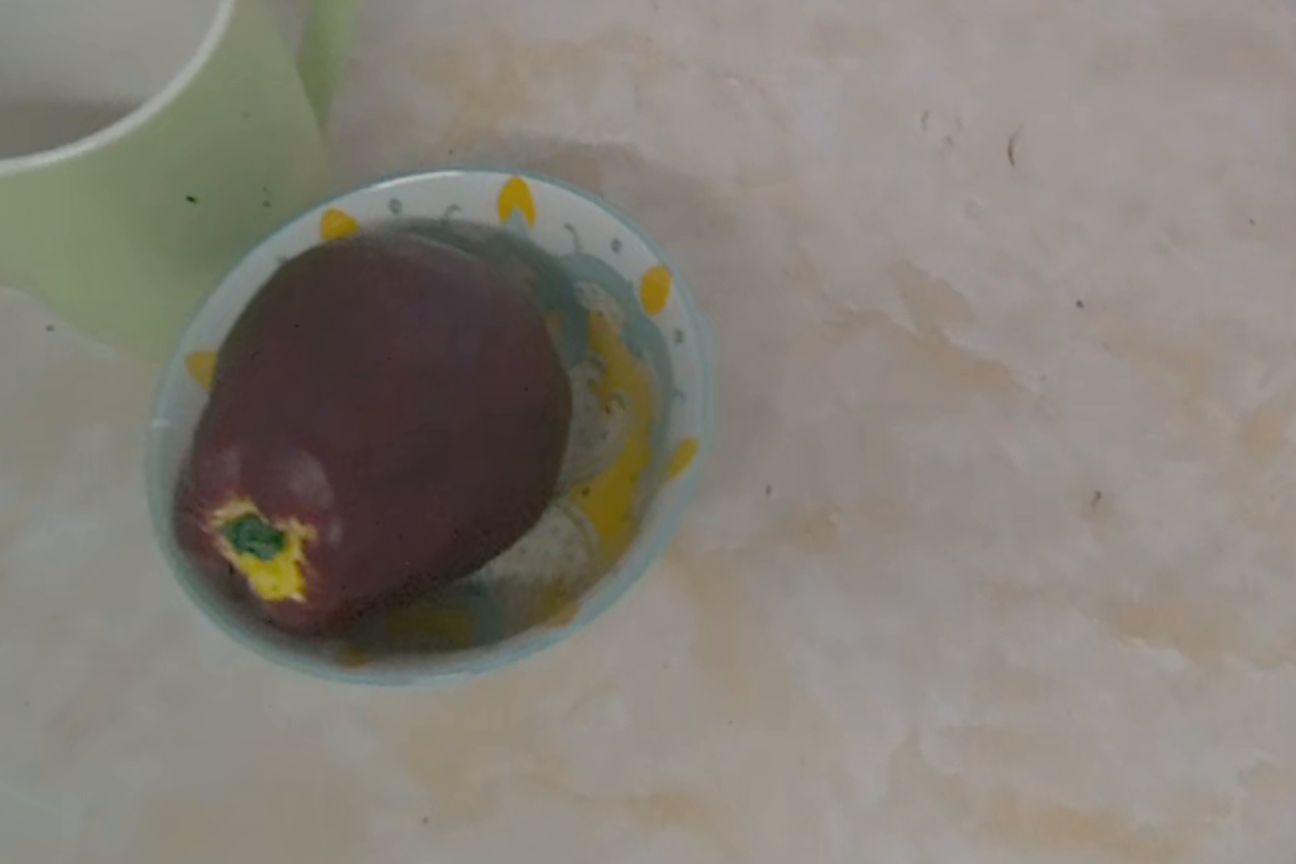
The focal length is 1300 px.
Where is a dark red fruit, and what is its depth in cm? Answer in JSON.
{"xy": [370, 432], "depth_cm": 25.7}
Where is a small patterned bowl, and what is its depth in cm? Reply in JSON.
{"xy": [670, 364], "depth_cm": 29.8}
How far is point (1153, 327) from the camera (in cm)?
35.6
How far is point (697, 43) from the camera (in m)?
0.394
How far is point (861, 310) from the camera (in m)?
0.354
